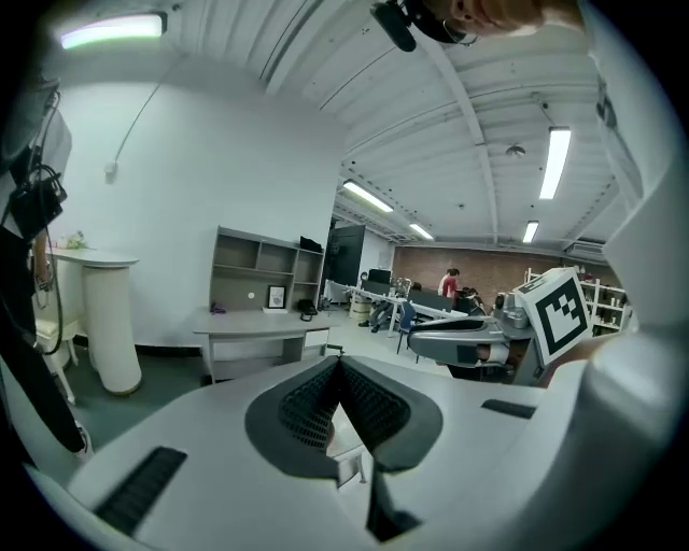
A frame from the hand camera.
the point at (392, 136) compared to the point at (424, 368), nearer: The point at (392, 136).
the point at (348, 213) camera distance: 4.4 meters.
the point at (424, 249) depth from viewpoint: 5.6 meters.
